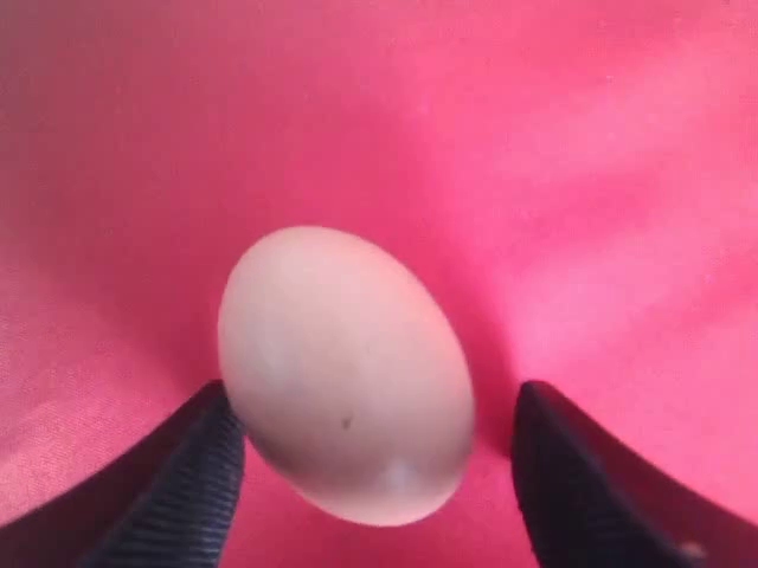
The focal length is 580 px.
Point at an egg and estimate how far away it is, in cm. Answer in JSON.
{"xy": [344, 361], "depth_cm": 10.0}
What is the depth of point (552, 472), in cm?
9.8
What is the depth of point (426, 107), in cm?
13.2
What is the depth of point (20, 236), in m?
0.13
